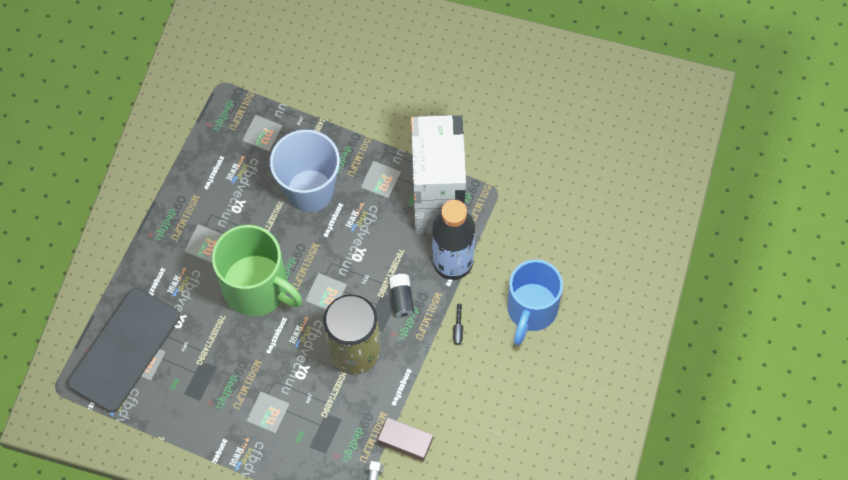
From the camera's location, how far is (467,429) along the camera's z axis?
6.854 feet

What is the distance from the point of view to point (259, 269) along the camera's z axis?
7.117 feet

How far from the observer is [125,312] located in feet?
7.03

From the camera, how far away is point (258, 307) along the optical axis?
2122 millimetres

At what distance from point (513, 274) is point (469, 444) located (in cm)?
22.0

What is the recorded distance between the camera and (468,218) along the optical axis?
2.05m

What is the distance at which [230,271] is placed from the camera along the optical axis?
2.17 m

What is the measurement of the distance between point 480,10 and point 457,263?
16.11 inches

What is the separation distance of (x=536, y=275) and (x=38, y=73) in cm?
135.8

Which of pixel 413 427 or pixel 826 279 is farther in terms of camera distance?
pixel 826 279

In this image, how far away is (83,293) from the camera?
2163 millimetres

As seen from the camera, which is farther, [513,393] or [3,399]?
[3,399]

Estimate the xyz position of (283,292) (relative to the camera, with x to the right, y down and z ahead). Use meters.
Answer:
(-0.182, 0.068, 2.143)

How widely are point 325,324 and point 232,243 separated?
18.8 centimetres

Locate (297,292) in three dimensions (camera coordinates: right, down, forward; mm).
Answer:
(-159, 66, 2080)

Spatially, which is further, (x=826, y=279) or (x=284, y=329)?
(x=826, y=279)

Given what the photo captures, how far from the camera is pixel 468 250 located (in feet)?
6.86
